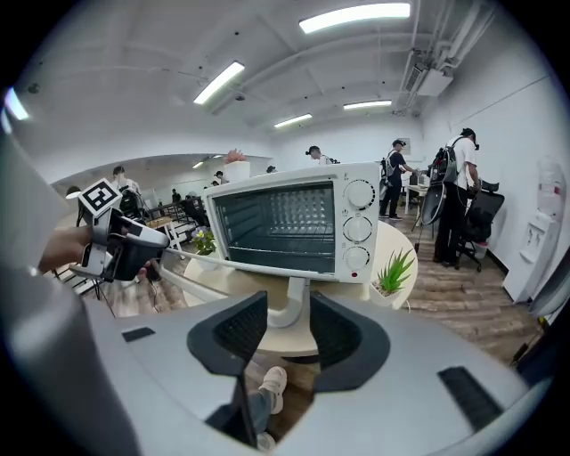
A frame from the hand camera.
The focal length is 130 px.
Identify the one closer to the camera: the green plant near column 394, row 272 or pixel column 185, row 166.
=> The green plant near column 394, row 272
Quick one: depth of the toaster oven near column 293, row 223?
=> About 56.0 cm
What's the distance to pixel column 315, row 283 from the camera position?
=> About 32.4 cm
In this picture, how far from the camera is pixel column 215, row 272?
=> About 42.3 cm
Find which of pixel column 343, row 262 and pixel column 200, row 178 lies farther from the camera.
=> Pixel column 200, row 178
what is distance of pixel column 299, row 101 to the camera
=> About 304.1 cm
